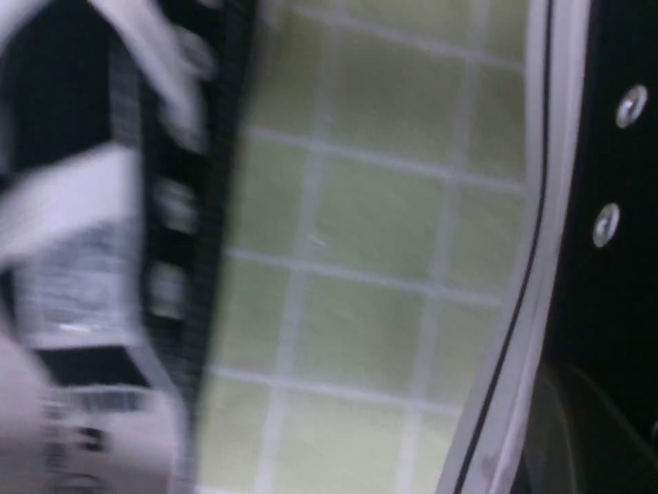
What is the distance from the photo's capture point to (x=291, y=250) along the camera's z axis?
207mm

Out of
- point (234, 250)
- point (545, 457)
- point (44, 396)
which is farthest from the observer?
point (234, 250)

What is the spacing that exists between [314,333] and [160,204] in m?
0.099

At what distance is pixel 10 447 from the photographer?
0.183m

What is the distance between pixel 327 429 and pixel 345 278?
52 mm

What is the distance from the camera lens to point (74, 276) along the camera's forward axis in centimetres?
11.7

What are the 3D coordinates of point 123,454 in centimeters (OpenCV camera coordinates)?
(-6.1, 6.2, 18.5)

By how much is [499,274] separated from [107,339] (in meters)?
0.143

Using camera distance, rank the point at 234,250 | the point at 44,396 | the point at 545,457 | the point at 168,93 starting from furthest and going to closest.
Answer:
the point at 234,250
the point at 44,396
the point at 168,93
the point at 545,457

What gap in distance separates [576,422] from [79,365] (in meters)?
0.088

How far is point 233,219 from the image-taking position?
203 mm

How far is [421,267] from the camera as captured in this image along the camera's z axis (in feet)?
0.697

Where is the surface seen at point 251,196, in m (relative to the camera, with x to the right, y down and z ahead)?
(-0.025, -0.017, 0.204)

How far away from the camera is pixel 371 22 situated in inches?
8.09

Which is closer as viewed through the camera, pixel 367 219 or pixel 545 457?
pixel 545 457

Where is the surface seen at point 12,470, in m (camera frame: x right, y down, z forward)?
(-0.093, 0.066, 0.184)

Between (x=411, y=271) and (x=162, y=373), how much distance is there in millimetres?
112

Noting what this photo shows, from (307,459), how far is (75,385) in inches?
4.30

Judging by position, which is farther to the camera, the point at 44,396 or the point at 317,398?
the point at 317,398

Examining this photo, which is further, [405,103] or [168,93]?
[405,103]

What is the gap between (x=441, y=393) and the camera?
215 mm

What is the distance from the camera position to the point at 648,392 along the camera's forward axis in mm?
101

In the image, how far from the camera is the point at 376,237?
210 millimetres
